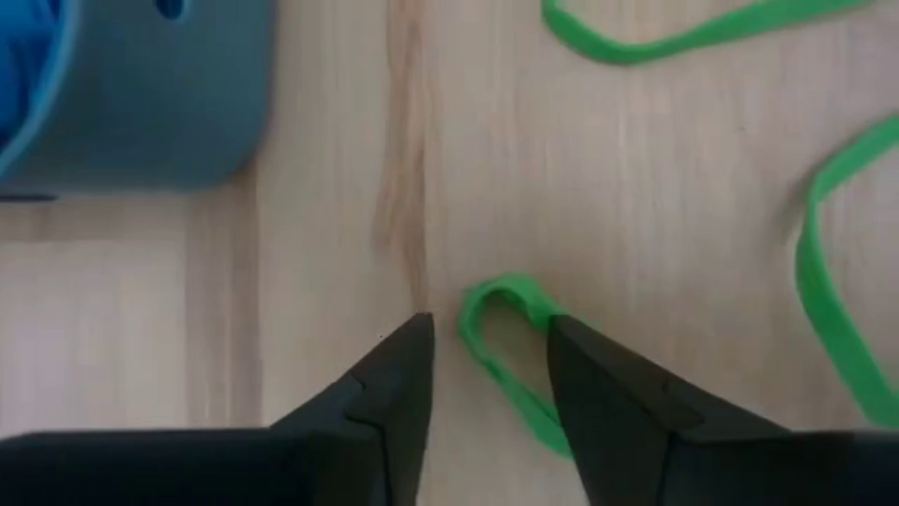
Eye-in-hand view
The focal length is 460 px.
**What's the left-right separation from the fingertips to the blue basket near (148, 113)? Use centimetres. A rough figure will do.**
6 left

